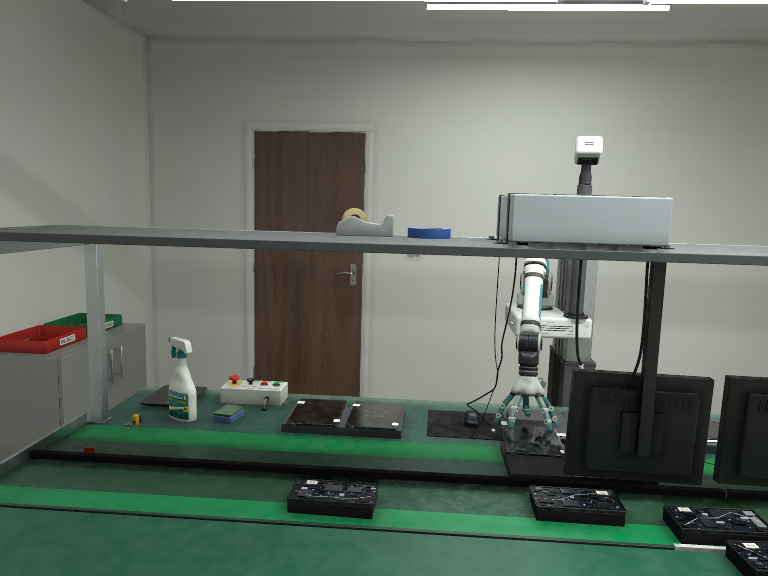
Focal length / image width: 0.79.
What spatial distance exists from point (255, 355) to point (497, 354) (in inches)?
69.05

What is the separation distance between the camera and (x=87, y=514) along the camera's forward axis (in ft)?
4.57

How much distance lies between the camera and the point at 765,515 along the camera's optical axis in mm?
1472

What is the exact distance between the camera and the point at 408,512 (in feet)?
4.72

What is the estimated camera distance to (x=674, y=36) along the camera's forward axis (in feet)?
12.60

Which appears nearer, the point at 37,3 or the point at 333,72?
the point at 37,3

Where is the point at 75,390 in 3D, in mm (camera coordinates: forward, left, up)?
(2783, 1405, -467)

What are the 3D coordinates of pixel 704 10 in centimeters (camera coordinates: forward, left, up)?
(333.7, -175.0, 151.5)

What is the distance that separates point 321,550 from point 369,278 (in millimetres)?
3115

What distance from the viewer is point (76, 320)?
11.072 ft

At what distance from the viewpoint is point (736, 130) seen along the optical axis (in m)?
4.03

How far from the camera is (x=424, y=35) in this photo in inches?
156.29

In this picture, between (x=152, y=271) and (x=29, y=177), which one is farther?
(x=152, y=271)

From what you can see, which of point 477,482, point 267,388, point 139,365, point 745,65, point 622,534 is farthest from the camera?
point 745,65

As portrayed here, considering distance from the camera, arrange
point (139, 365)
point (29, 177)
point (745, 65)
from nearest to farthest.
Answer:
point (29, 177) < point (139, 365) < point (745, 65)

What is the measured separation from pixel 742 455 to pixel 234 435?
4.568 feet

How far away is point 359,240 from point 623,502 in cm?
92.3

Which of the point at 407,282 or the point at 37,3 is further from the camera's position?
the point at 407,282

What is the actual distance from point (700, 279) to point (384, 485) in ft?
11.24

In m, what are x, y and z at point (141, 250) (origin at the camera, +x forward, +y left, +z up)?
(4.280, 1.699, 0.263)

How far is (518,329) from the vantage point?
2283 millimetres

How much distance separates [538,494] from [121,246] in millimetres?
3368

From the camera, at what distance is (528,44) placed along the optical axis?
4058 mm
